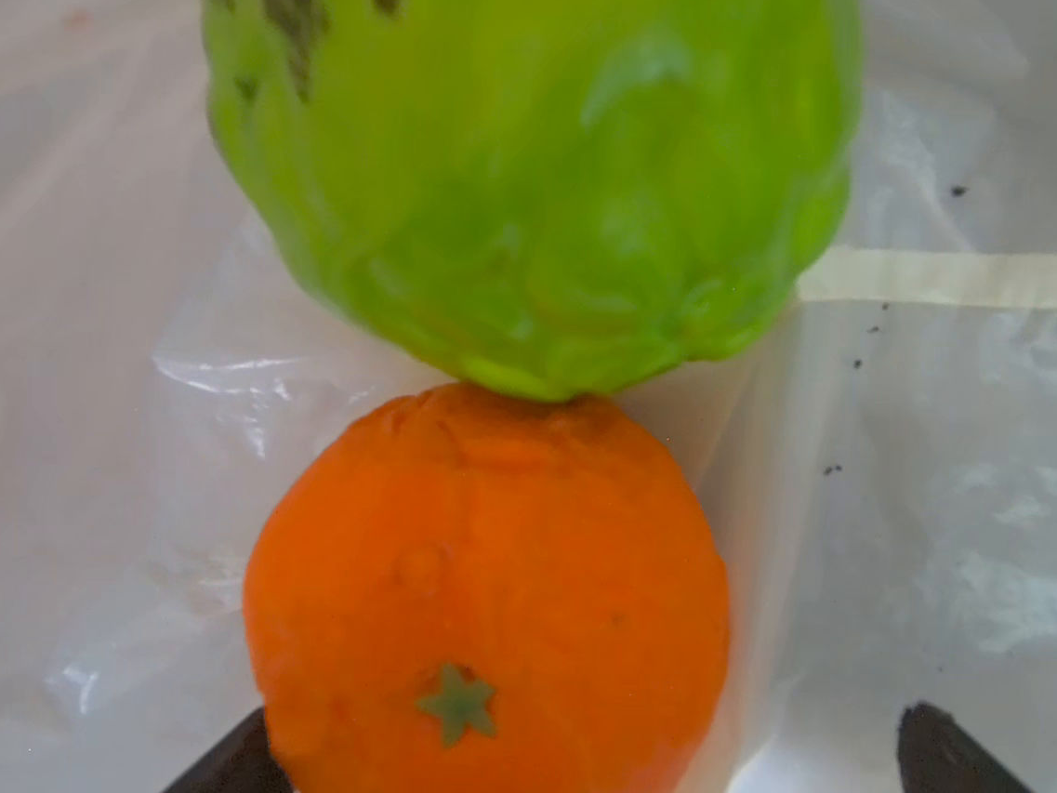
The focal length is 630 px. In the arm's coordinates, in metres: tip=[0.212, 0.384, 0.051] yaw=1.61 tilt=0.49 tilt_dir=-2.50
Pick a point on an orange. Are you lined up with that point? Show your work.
Orange: at (476, 633)
Where the gripper would land: (597, 739)
Error right in the picture ≈ -0.010 m
Error up in the picture ≈ 0.022 m
Picture right, in the arm's axes = (cos(yaw), sin(yaw)) = (cos(1.61), sin(1.61)) = (-0.039, 0.999)
Picture up, in the arm's axes = (-sin(yaw), cos(yaw)) = (-0.999, -0.039)
Move = error right × picture right + error up × picture up = -0.010 × (-0.039, 0.999) + 0.022 × (-0.999, -0.039) = (-0.022, -0.011) m
Goal = tip + move = (0.212, 0.384) + (-0.022, -0.011) = (0.190, 0.373) m
Length of the move = √((-0.022)² + (-0.011)²) = 0.025 m
Lined up (within 0.02 m)? 0.025 ≥ 0.02, so no
